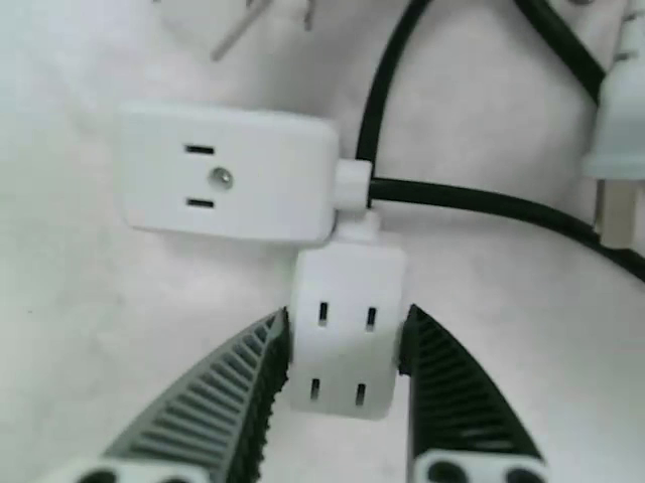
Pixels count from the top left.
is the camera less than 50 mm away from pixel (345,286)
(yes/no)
No
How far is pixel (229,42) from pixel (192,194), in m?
~0.034 m
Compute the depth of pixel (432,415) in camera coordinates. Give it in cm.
~9.0 cm
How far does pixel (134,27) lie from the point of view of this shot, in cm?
~9.7 cm
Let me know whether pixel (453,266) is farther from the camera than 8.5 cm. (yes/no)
Yes
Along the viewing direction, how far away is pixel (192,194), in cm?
~10.4 cm
